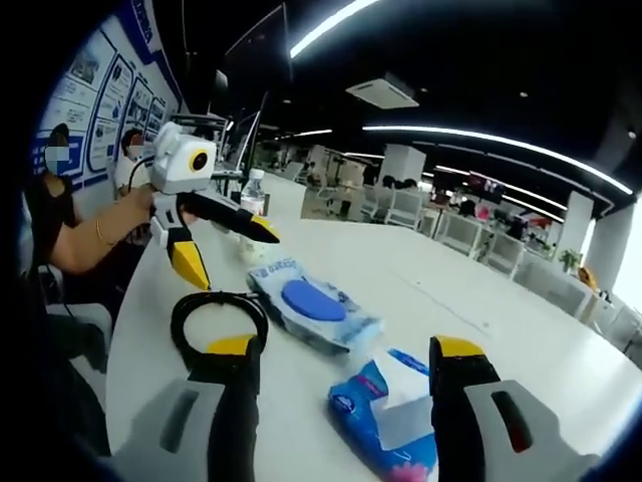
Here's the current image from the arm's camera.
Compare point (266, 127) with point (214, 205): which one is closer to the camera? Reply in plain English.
Comparing point (266, 127) with point (214, 205), the nearer to the camera is point (214, 205).

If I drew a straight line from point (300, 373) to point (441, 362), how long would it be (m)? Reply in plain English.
The straight-line distance between point (300, 373) and point (441, 362) is 0.177m.

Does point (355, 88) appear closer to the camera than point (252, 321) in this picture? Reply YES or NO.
NO.

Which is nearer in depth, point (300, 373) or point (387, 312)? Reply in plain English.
For point (300, 373) versus point (387, 312), closer to the camera is point (300, 373).

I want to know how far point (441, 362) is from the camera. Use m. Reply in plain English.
Point (441, 362) sits 0.072m from the camera.

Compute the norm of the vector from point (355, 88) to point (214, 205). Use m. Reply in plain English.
The vector from point (355, 88) to point (214, 205) has a length of 3.799m.

